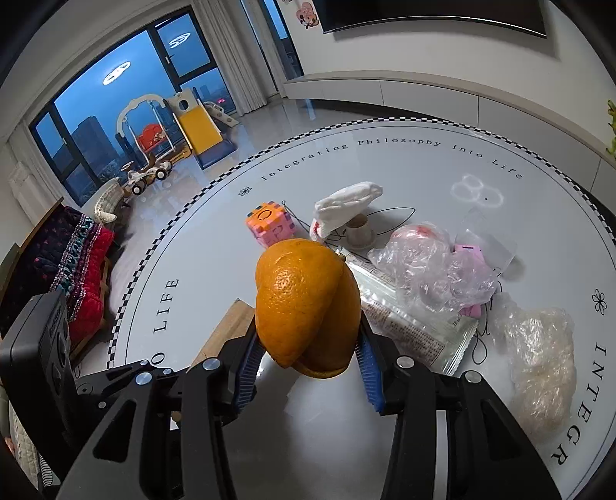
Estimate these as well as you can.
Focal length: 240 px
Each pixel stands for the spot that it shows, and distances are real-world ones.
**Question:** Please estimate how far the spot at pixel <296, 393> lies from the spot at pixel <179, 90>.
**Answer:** ~3708 mm.

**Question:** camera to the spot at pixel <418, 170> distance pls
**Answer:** ~287 mm.

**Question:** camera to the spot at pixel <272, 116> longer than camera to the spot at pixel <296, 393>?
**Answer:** Yes.

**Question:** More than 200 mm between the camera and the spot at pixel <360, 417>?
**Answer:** No.

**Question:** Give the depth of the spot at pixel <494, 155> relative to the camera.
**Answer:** ~270 mm.

